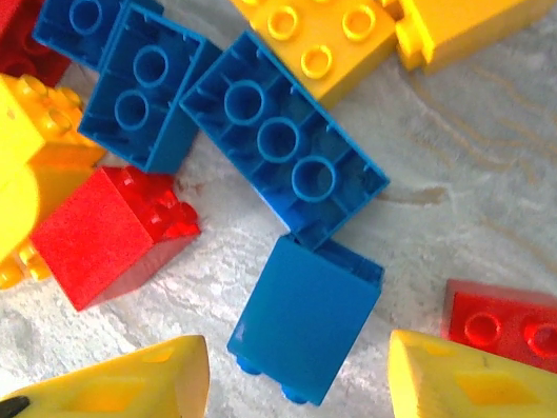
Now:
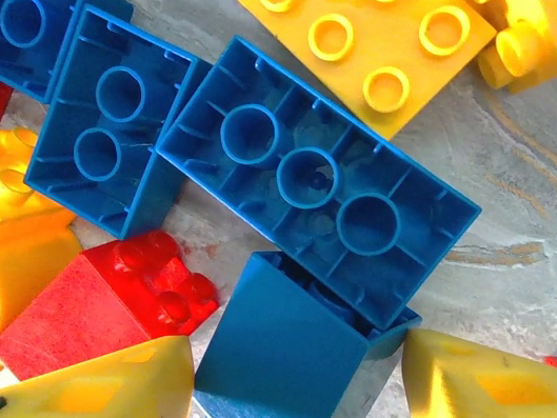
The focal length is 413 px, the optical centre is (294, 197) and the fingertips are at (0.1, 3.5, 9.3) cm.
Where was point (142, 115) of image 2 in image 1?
[165, 82]
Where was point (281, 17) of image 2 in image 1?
[253, 8]
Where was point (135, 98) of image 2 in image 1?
[160, 70]
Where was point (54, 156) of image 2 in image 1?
[101, 113]
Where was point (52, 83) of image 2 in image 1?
[103, 58]
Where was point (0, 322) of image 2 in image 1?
[36, 219]
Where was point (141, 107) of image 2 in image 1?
[165, 75]
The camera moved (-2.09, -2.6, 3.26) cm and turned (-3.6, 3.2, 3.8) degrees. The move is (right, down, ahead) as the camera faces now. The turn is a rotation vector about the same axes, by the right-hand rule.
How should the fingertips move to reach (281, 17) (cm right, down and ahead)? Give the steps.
Match in image 1: (253, 8)
Lens distortion: small
Corrected for the turn = (253, 8) rotated by (3.6, -3.2, -3.8) degrees = (214, -22)
Disparity in x = 214 - 281 = -67 px
Pixels from centre = 214 - 294 = -80 px
Depth = (focal length * move right - pixels from centre * move ahead) / disparity = (413 * (-2.09) - (-80) * 3.26) / (-67) = (-863.17 - (-260.8)) / (-67) = -602.37 / (-67) = 9.0 cm
Right of the camera = (x - centre x) * depth / focal length = (281 - 294) * 9.0 / 413 = -0.3 cm
Down from the camera = (y - centre y) * depth / focal length = (17 - 197) * 9.0 / 413 = -3.9 cm
From the fingertips = (right, down, depth) - fingertips = (-0.3, -3.9, 9.0) - (0.1, 3.5, 9.3) = (-0.4, -7.4, -0.3) cm
Between the fingers? no
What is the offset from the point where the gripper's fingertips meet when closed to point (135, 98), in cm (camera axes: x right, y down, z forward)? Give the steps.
Match in image 1: (160, 70)
Lens distortion: small
Corrected for the turn = (160, 70) rotated by (3.6, -3.2, -3.8) degrees = (121, 48)
Disparity in y = 48 - 98 = -50 px
Pixels from centre = 48 - 197 = -149 px
Depth = (focal length * move down - pixels from centre * move ahead) / disparity = (413 * (-2.6) - (-149) * 3.26) / (-50) = (-1073.8 - (-485.74)) / (-50) = -588.06 / (-50) = 11.8 cm
Right of the camera = (x - centre x) * depth / focal length = (135 - 294) * 11.8 / 413 = -4.5 cm
Down from the camera = (y - centre y) * depth / focal length = (98 - 197) * 11.8 / 413 = -2.8 cm
From the fingertips = (right, down, depth) - fingertips = (-4.5, -2.8, 11.8) - (0.1, 3.5, 9.3) = (-4.6, -6.3, 2.5) cm
Between the fingers? no
